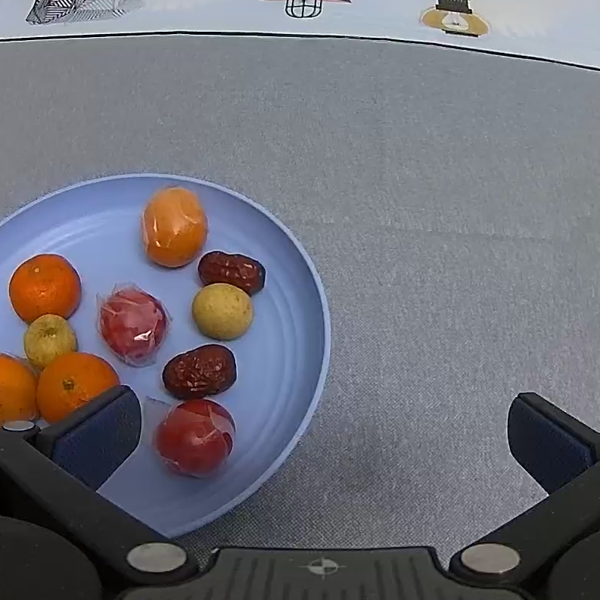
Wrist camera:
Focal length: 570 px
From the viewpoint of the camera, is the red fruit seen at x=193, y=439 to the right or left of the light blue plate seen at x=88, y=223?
right
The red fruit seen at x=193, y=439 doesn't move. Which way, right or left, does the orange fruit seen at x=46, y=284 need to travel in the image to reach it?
right
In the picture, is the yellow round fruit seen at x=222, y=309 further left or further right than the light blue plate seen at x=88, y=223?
right
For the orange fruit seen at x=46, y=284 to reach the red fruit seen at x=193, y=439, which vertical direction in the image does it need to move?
down
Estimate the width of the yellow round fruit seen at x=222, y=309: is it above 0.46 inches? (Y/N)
Y
